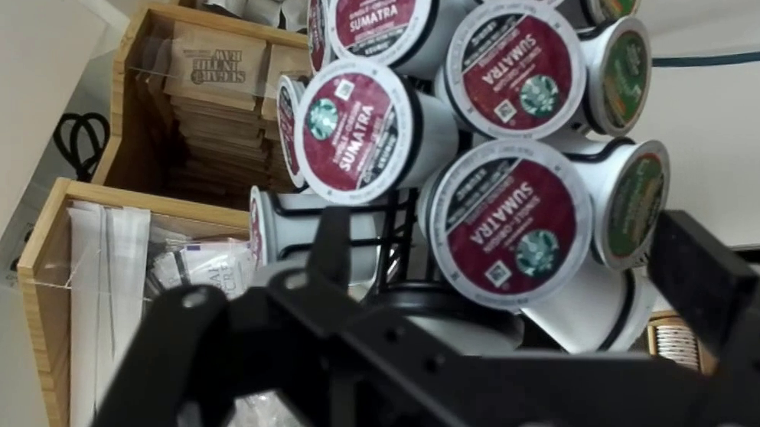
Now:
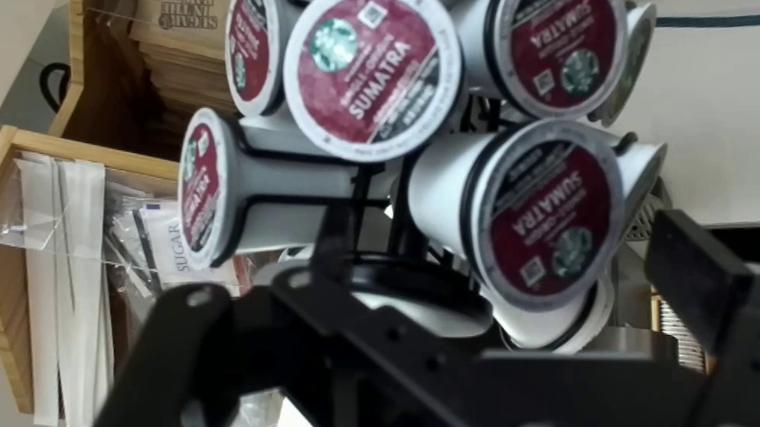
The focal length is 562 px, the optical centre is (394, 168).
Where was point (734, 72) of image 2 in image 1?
[714, 105]
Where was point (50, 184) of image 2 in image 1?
[99, 230]
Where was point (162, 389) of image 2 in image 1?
on the gripper
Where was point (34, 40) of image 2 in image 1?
[69, 96]
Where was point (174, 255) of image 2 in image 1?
hidden
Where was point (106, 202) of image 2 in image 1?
[149, 245]
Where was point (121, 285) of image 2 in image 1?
hidden
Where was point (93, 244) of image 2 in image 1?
[136, 285]
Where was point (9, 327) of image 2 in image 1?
[54, 368]
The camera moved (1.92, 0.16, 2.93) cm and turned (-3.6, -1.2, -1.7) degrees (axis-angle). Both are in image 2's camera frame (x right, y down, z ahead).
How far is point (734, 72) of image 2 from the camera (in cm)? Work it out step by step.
Match in image 1: (714, 105)
Lens distortion: small
Without the rotation = (714, 105) rotated by (3.6, 1.2, 1.7) degrees = (735, 78)
Shift in y = 78 − 72 = 6 px, too small to triangulate
Estimated depth ≈ 54.7 cm
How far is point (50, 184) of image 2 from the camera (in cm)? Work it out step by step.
Match in image 1: (99, 230)
Lens distortion: small
Without the rotation = (99, 230) rotated by (3.6, 1.2, 1.7) degrees = (114, 186)
Shift in x = 114 − 50 = 64 px
Pixels from centre = 114 − 394 = -280 px
Depth = (focal length × move right − pixels from centre × move ahead) ÷ shift = (562 × 1.92 − (-280) × 2.93) ÷ 64 = (1079.04 − (-820.4)) ÷ 64 = 1899.44 ÷ 64 = 29.7 cm
